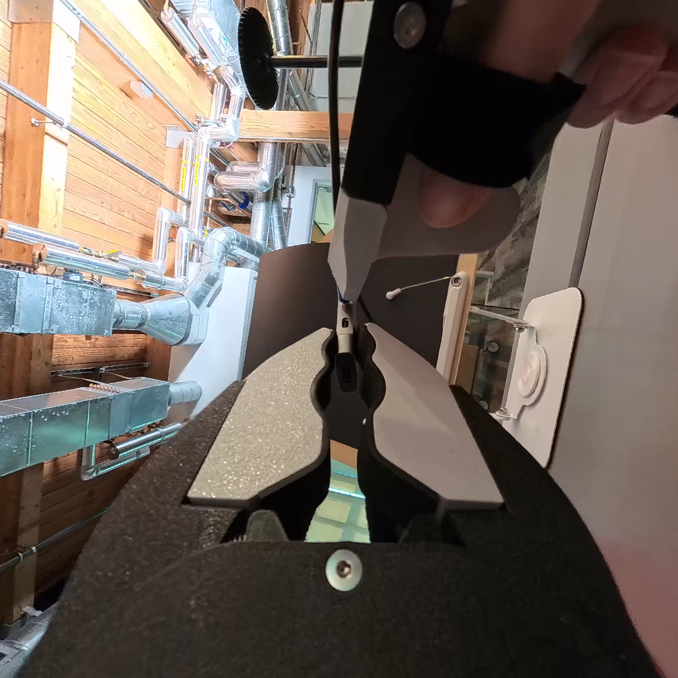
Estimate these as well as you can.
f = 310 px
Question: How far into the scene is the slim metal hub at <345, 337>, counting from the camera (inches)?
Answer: 5.0 inches

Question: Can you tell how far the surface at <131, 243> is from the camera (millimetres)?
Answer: 2936 millimetres

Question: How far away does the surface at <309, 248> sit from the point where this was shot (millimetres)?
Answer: 502 millimetres

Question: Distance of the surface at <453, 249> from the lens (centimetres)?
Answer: 10.9 centimetres

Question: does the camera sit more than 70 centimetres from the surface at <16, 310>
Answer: yes

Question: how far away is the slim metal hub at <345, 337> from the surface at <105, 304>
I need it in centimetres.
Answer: 247.6 centimetres

